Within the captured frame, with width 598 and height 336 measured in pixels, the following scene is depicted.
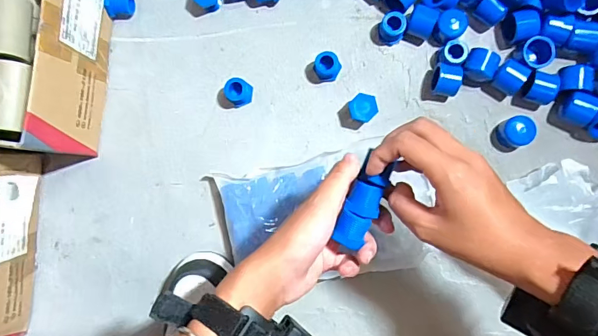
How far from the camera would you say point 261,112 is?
486mm

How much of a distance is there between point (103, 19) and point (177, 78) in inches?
4.22

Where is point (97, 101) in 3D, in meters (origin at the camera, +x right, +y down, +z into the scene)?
(-0.231, -0.076, 0.485)

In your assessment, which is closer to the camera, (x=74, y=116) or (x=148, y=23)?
(x=74, y=116)

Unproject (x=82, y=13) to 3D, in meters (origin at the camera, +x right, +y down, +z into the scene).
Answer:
(-0.226, -0.162, 0.442)

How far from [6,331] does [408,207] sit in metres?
0.450

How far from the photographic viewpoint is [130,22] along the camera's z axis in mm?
503

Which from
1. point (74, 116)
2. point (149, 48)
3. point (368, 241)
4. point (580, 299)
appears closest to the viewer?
point (580, 299)

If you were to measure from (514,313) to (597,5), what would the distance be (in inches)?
13.19

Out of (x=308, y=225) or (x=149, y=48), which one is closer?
(x=308, y=225)

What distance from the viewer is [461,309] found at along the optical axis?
0.456 m

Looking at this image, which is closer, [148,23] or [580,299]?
[580,299]

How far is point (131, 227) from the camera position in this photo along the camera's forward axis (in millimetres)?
498

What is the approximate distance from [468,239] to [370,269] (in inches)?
6.49

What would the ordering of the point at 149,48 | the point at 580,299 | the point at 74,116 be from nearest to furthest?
the point at 580,299 < the point at 74,116 < the point at 149,48

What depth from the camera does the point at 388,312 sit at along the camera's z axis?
1.522 feet

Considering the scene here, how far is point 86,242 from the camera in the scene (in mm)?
503

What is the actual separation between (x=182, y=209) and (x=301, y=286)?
21.7 centimetres

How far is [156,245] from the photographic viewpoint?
49.6 cm

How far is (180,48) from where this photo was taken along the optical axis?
0.493m

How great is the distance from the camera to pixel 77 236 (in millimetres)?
505

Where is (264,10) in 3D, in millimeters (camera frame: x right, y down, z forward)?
(-39, -180, 486)

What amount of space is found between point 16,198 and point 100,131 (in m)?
0.113
